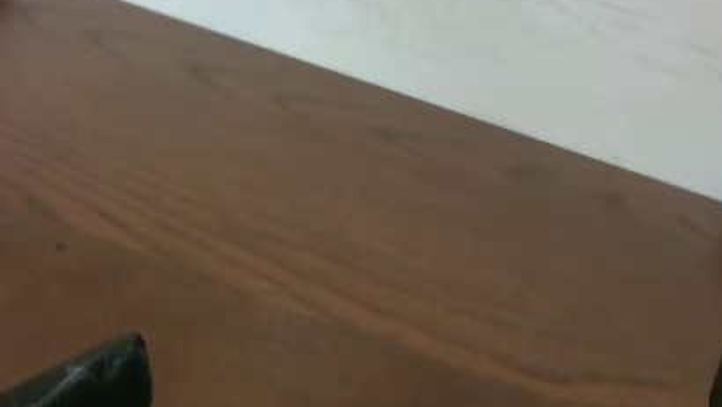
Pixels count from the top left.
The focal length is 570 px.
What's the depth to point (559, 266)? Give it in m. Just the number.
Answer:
0.419
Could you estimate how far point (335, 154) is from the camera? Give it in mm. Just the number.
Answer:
493
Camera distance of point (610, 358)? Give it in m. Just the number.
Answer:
0.349
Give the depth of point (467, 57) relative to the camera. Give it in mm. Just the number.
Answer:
582
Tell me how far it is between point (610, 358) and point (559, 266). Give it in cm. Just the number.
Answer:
8.6
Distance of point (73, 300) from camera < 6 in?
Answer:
No.
